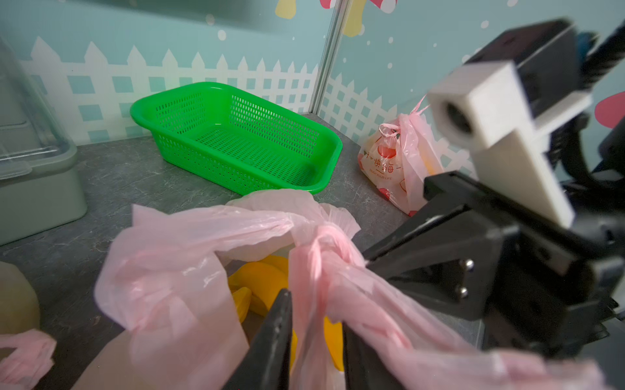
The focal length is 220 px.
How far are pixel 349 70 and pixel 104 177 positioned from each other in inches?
29.19

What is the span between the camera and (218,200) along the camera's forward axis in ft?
1.356

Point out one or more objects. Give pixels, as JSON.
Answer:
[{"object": "banana", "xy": [264, 283]}]

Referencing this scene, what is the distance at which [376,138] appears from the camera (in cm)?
57.9

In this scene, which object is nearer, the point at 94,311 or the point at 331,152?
the point at 94,311

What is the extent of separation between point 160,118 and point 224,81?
0.220m

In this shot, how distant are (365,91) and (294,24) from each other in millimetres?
300

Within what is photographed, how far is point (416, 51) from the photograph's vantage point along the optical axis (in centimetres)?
63.1

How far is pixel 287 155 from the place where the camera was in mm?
584

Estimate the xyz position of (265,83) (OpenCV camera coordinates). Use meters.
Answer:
(-0.158, -0.316, 0.694)

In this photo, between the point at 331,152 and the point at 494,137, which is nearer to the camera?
the point at 494,137

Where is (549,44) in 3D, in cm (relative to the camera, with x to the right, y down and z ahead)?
(8.7, -5.1, 8.1)

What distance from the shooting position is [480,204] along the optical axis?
0.132 meters

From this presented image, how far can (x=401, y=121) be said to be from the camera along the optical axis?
521 mm

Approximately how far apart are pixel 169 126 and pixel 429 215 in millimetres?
520

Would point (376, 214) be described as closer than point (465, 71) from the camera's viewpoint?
No

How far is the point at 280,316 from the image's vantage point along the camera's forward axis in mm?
76

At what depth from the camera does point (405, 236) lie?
5.42 inches
